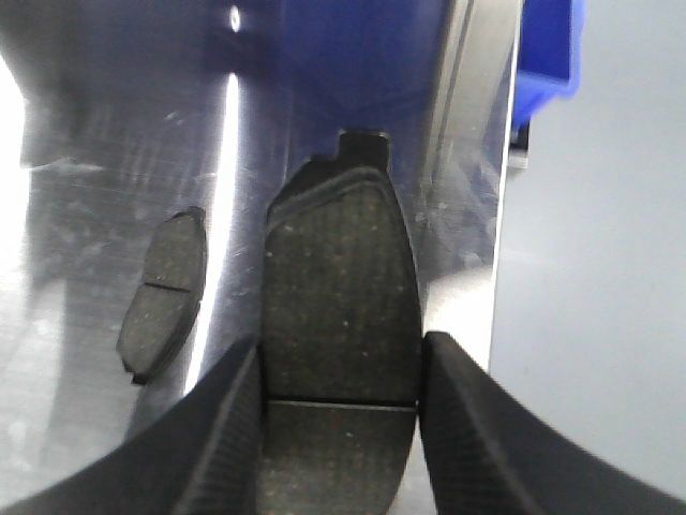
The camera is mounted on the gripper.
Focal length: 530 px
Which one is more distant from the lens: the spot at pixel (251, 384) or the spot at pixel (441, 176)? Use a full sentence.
Comparing how far the spot at pixel (251, 384) and the spot at pixel (441, 176) are from the camera, the farther is the spot at pixel (441, 176).

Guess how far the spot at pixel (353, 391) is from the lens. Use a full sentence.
The estimated depth of the spot at pixel (353, 391) from the camera is 11 centimeters.

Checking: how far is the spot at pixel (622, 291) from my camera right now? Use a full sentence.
The range from the camera to the spot at pixel (622, 291) is 117 centimeters.

